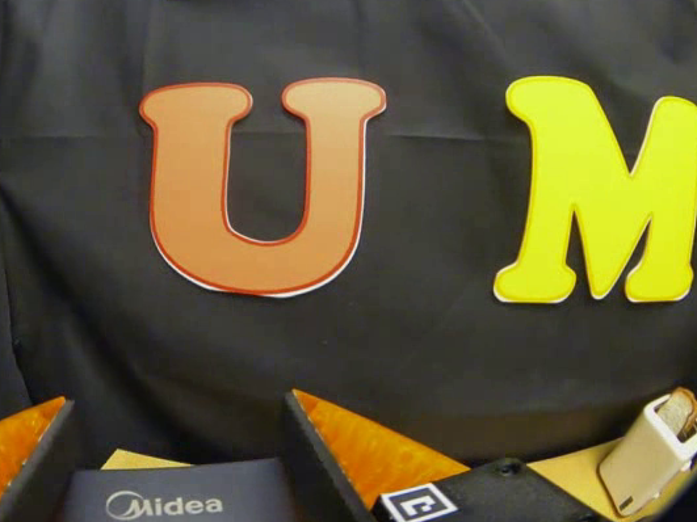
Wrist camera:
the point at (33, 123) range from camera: 43.9 cm.
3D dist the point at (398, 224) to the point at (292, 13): 32.2 cm.
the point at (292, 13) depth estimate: 43.9 cm.
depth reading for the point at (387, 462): 10.8 cm.
